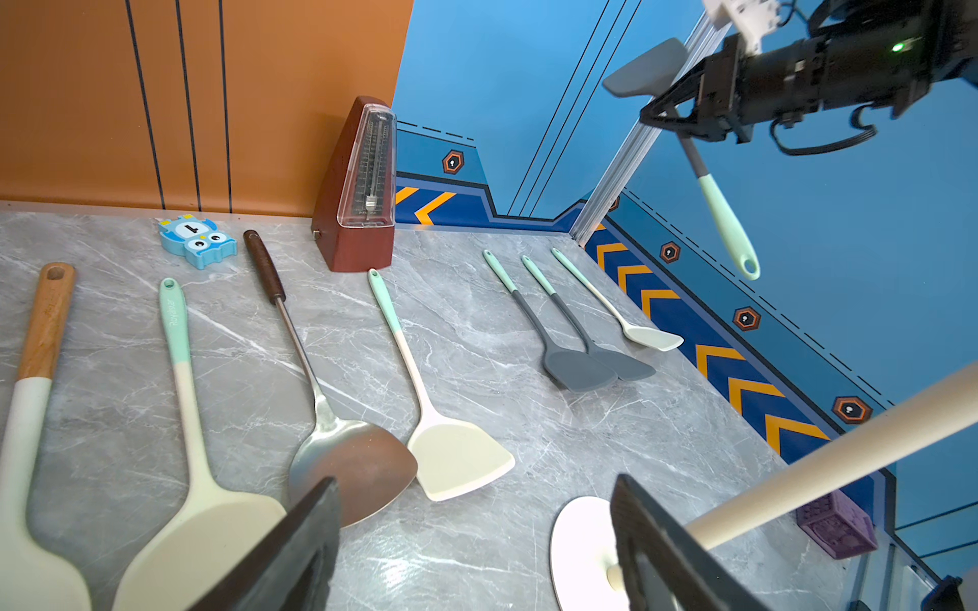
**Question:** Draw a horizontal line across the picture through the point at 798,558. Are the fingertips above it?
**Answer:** Yes.

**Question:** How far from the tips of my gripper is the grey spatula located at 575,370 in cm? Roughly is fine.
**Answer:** Approx. 42 cm.

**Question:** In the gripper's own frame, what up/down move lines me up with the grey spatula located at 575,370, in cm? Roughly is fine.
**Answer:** Down 22 cm.

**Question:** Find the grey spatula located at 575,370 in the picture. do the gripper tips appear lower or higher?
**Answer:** Lower.

